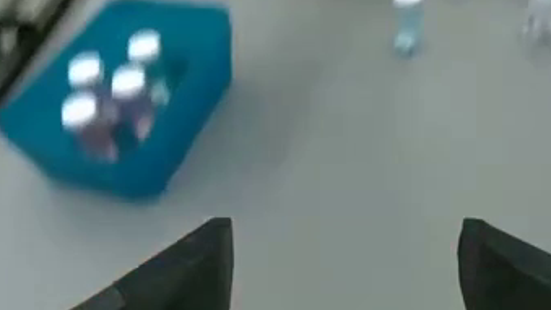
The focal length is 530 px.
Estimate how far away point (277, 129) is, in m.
0.460
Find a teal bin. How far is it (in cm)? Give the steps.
Position in the image: (190, 23)
Endpoints: (53, 178), (225, 8)
Span in pixels = sqrt((225 - 53)**2 + (178 - 8)**2) = 242 px
True span ~ 20.7 cm
Depth = focal length * true span / span in pixels = 530 * 20.7 / 242 = 45.3 cm
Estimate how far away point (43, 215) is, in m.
0.429
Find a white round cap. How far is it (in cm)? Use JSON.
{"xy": [78, 104], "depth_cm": 41.1}
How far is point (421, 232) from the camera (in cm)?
38.4
